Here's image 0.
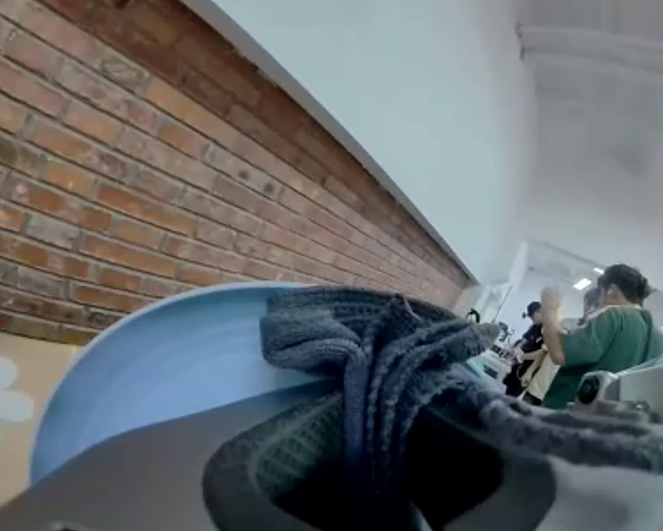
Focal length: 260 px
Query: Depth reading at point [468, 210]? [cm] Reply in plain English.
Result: Relative to the camera, point [468, 210] sits at a depth of 148.4 centimetres.
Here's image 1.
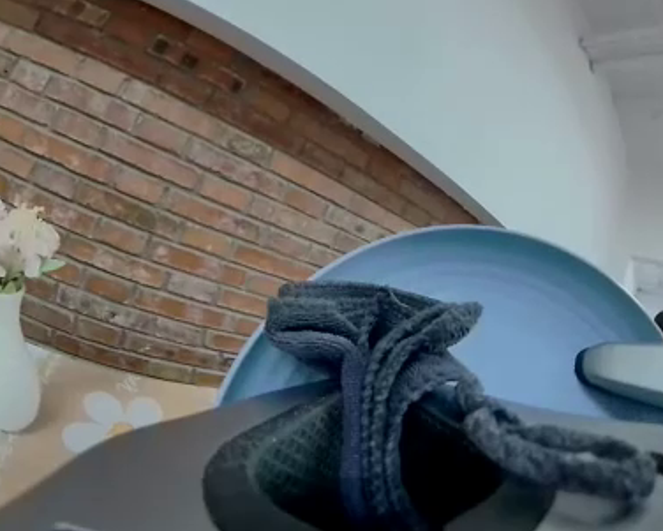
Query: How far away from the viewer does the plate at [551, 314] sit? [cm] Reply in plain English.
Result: From the lens, the plate at [551, 314] is about 13.4 centimetres away.
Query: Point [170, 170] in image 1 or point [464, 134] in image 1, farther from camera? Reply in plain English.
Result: Comparing point [170, 170] in image 1 with point [464, 134] in image 1, the object at greater depth is point [464, 134] in image 1.
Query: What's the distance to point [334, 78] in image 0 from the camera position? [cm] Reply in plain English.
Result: Relative to the camera, point [334, 78] in image 0 sits at a depth of 58.4 centimetres.
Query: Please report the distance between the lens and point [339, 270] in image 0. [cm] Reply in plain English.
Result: Relative to the camera, point [339, 270] in image 0 sits at a depth of 114.5 centimetres.
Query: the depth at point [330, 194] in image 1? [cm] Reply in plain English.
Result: The camera is separated from point [330, 194] in image 1 by 72.1 centimetres.
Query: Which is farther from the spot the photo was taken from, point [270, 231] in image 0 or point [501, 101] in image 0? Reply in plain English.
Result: Of the pair point [270, 231] in image 0 and point [501, 101] in image 0, the one farther out is point [501, 101] in image 0.
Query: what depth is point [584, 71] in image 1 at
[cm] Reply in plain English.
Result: The camera sees point [584, 71] in image 1 at a depth of 94.2 centimetres.
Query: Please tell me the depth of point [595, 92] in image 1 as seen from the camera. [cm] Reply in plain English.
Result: The camera sees point [595, 92] in image 1 at a depth of 105.2 centimetres.
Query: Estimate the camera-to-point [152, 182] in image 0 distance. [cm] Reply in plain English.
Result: Point [152, 182] in image 0 is at a depth of 56.2 centimetres.
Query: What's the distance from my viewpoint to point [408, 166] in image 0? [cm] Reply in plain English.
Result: Looking through the camera, point [408, 166] in image 0 is about 92.6 centimetres away.
